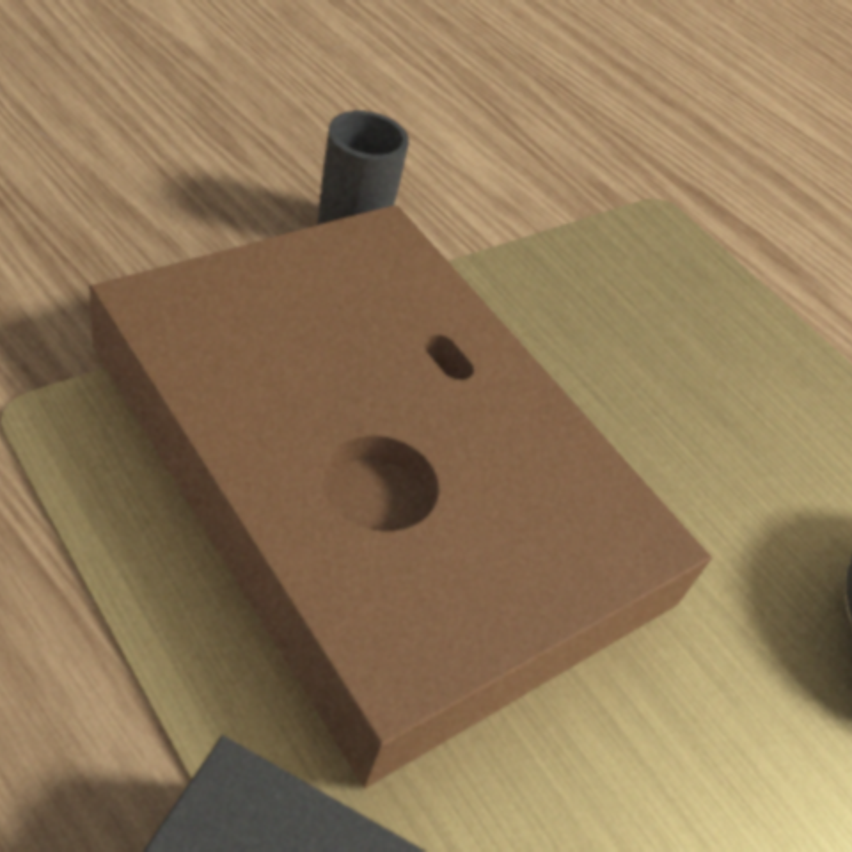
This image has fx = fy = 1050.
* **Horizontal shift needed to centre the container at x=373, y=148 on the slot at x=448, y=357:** 3.8 in
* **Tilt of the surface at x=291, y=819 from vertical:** 90°
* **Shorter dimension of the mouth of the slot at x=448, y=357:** 0.4 in
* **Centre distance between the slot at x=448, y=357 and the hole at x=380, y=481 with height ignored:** 2.3 in
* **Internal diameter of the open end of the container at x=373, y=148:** 1.0 in
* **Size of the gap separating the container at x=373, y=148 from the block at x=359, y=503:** 0.2 in
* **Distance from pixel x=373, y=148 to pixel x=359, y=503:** 6.2 in
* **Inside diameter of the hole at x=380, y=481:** 1.4 in
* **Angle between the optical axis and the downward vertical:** 42°
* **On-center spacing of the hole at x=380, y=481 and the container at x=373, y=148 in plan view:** 5.8 in
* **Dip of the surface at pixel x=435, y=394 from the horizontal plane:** 0°
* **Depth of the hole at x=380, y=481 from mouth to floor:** 0.5 in
